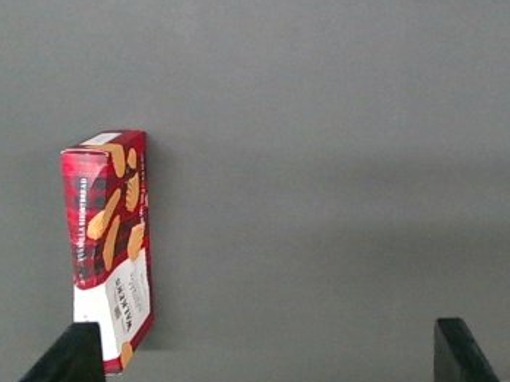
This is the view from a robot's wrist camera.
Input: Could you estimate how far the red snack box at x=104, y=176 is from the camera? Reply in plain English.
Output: Looks like 45.4 cm.
